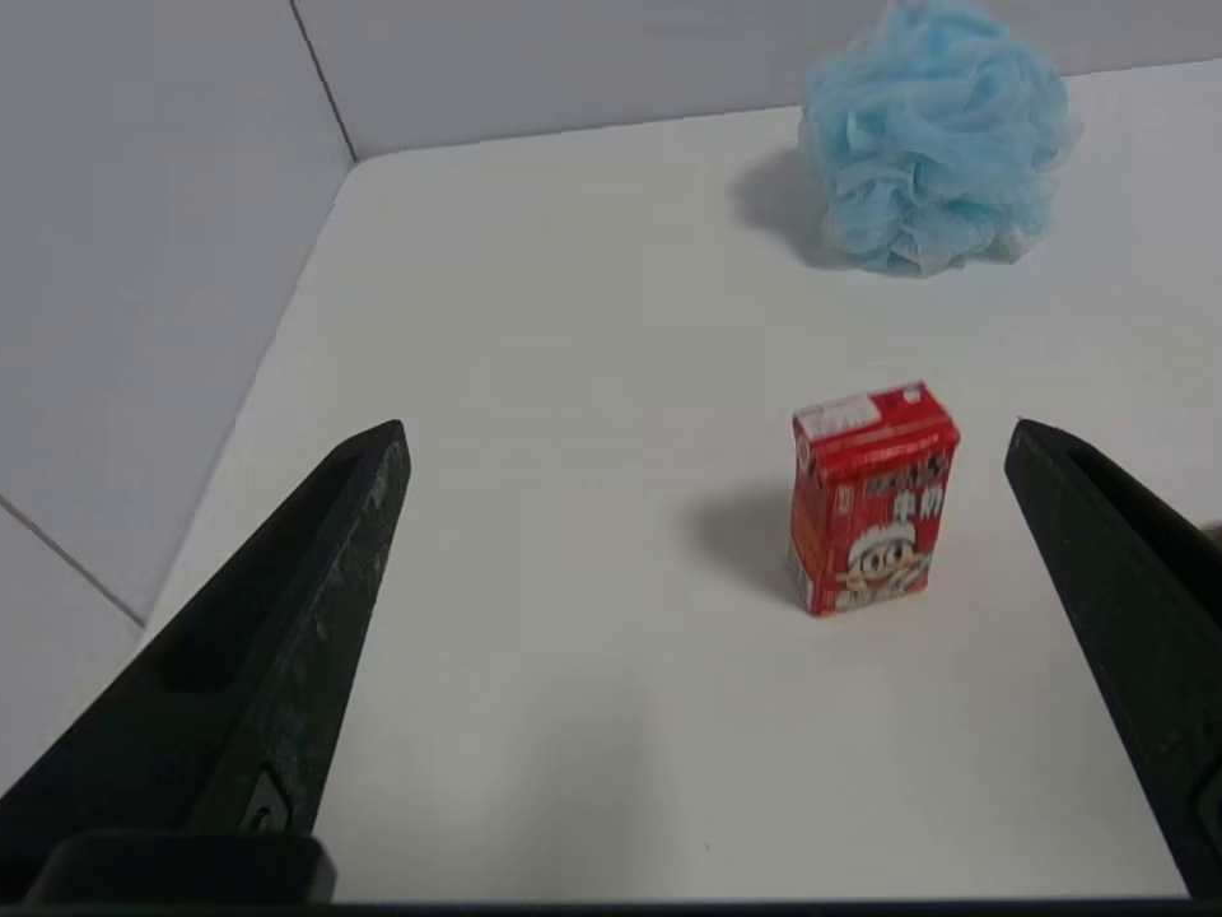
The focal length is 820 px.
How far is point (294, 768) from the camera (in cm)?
8.0
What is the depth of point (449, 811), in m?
0.291
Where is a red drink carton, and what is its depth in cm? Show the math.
Position in the image: (877, 441)
Opposite edges: (794, 497), (942, 501)
Size in the image = sqrt((942 - 794)^2 + (501 - 497)^2) = 148 px
Physical size ≈ 5.0 cm
Distance = focal length * physical size / size in the image = 820 * 5.0 / 148 = 27.7 cm
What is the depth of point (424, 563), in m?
0.362
